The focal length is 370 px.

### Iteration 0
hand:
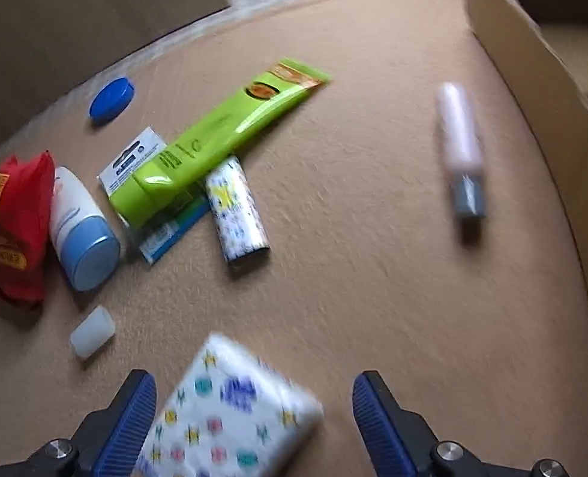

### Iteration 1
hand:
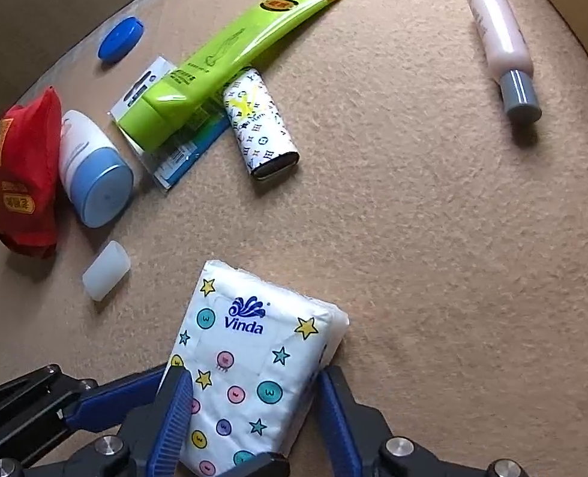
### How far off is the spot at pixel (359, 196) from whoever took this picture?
approx. 14.5cm

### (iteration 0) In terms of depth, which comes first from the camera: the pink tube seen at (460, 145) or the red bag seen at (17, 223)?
the pink tube

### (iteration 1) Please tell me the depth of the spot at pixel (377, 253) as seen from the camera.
approx. 13.6cm

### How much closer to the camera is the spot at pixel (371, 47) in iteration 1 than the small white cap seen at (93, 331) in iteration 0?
2.9cm

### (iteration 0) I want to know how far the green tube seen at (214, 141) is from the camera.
approx. 21.1cm

